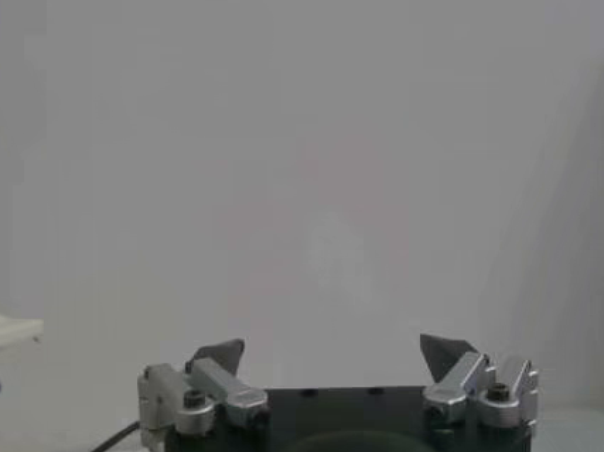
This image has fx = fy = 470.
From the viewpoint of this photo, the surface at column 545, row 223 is fifty-five centimetres away.
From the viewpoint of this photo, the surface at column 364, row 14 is fifty-five centimetres away.
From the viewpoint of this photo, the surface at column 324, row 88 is fifty-five centimetres away.
